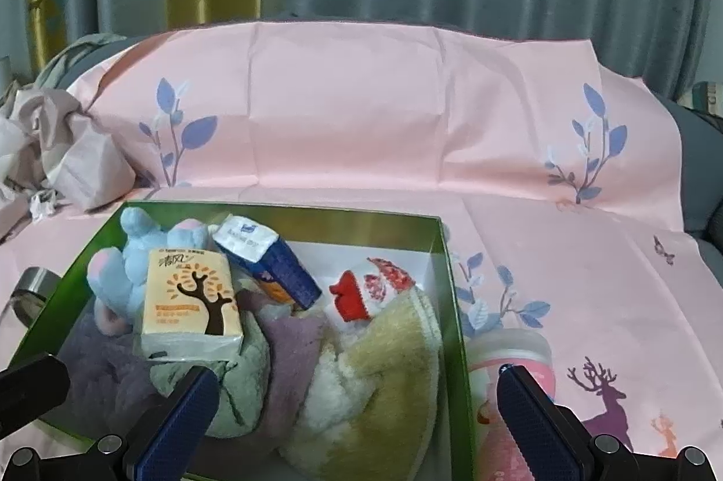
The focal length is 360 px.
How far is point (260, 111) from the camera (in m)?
0.40
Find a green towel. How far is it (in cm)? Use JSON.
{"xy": [241, 386], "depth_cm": 16.2}
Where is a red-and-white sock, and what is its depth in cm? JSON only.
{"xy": [368, 289], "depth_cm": 23.0}
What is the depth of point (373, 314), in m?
0.23
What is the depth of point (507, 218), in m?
0.39
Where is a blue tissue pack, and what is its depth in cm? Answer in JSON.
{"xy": [270, 259], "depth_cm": 20.9}
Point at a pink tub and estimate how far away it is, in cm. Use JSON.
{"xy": [500, 461], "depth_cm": 14.9}
